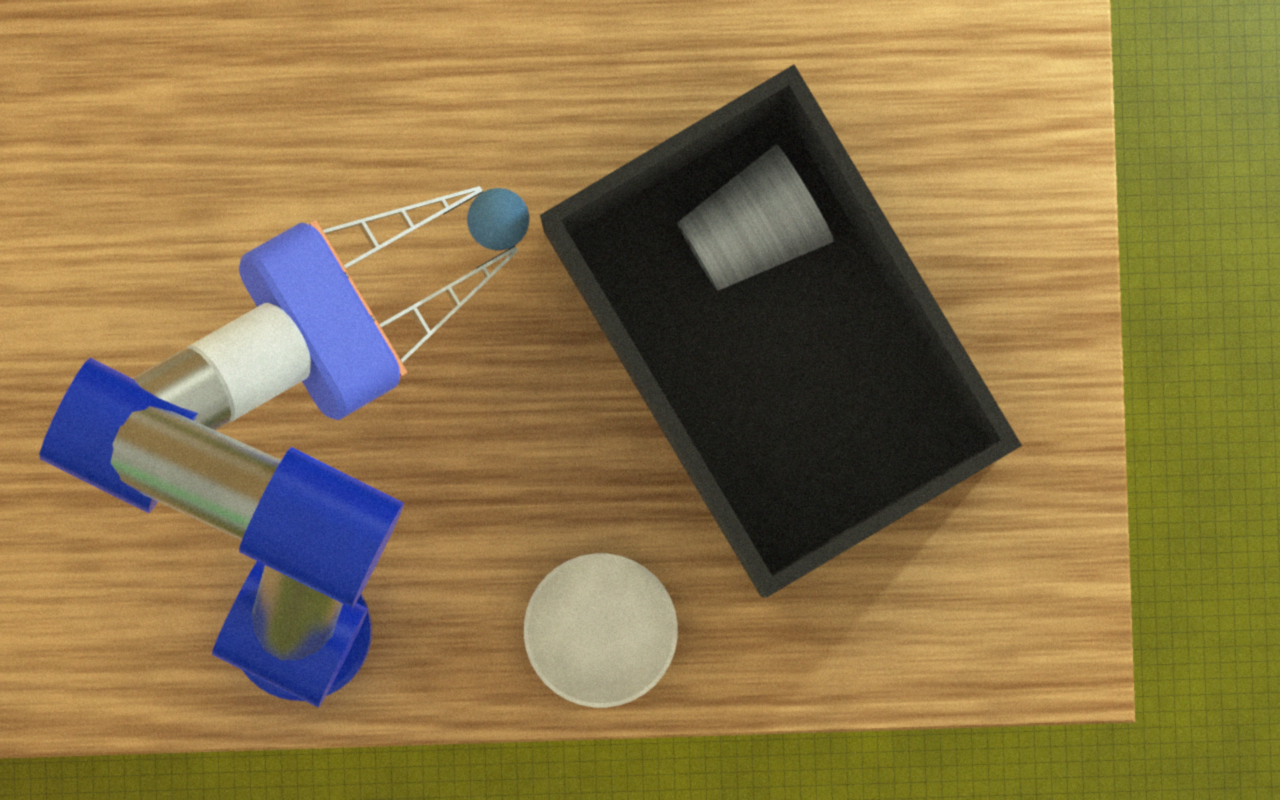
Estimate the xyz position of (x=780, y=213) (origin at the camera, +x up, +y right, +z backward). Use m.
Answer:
(0.129, 0.097, -3.651)

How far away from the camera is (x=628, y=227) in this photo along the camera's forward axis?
12.225ft

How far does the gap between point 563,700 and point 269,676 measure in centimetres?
25.3

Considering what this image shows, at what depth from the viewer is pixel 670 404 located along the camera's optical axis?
3721 mm

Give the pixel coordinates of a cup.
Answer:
[755, 222]

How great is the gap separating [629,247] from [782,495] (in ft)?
0.675

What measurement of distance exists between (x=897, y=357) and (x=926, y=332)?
3.42 inches

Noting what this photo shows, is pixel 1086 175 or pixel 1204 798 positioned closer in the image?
pixel 1086 175

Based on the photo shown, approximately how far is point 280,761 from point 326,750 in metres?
0.040

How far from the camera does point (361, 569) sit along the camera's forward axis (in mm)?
3335

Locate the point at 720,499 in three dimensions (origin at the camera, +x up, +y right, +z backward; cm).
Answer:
(-6.7, 5.4, -355.2)

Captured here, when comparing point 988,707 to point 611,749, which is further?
point 611,749

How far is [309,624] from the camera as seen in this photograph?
3469 mm

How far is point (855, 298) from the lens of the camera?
372.4 centimetres

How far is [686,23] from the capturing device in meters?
3.735

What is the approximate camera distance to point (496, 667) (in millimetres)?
3717

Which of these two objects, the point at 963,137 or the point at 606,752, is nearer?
the point at 963,137

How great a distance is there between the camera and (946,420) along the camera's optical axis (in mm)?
3721
